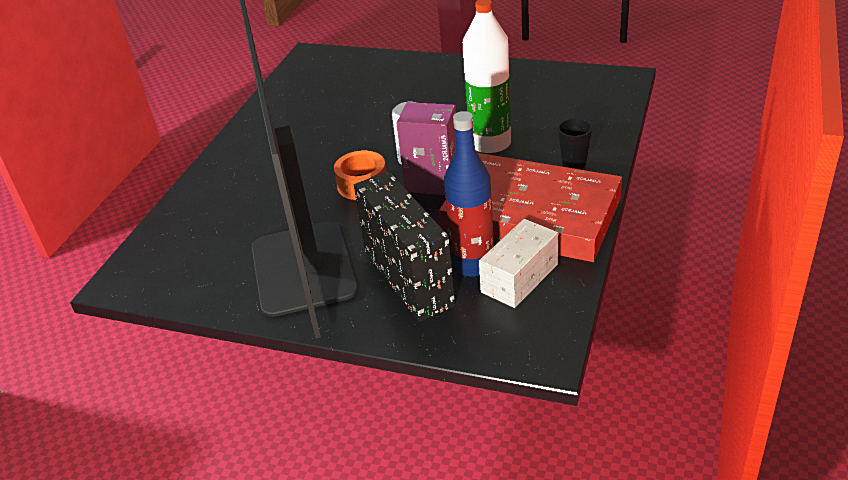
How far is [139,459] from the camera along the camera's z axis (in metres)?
2.054

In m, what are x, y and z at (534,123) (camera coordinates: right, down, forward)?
(0.237, -0.250, 1.887)

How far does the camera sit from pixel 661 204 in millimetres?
2610

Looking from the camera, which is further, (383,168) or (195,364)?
(195,364)

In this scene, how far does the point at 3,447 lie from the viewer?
6.949ft

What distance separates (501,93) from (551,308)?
1.629 feet

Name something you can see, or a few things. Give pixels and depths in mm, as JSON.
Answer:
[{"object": "box", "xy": [405, 245], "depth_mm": 1366}]

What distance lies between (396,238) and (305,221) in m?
0.186

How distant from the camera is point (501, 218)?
5.130ft

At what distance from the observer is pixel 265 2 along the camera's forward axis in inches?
146.54

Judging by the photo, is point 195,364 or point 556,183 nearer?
point 556,183

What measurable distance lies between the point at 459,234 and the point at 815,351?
1.132m

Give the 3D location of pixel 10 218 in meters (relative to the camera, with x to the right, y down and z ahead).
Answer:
(-1.344, -0.070, 2.855)

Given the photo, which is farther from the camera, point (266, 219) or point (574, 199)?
point (266, 219)

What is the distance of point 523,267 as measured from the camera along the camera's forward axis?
56.25 inches

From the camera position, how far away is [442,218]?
160.8cm

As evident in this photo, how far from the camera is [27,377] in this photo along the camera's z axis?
7.521ft

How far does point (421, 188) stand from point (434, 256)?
0.357m
